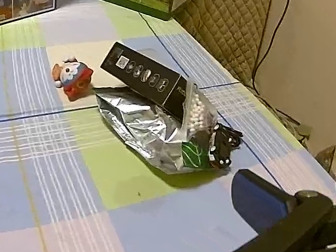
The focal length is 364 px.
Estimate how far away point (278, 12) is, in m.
1.080
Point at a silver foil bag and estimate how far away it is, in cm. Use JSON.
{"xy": [148, 129], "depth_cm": 44.6}
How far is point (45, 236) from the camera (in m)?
0.344
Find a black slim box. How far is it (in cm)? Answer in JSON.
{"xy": [148, 80], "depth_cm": 45.7}
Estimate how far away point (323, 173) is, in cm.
44.5
